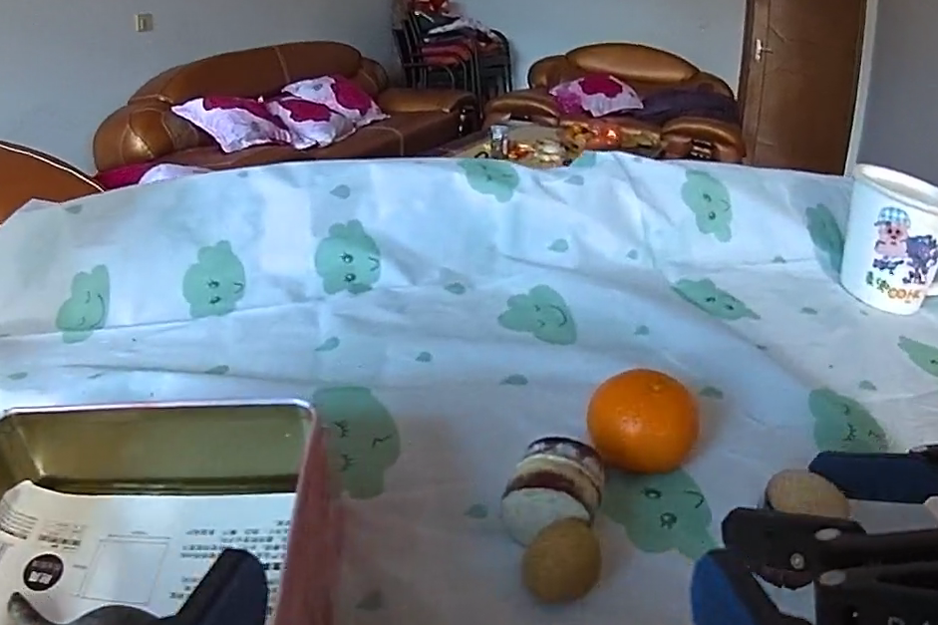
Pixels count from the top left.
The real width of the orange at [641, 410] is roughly 1.8 in.
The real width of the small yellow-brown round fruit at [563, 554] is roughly 1.0 in.
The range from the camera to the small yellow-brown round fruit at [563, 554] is 7.3 in.
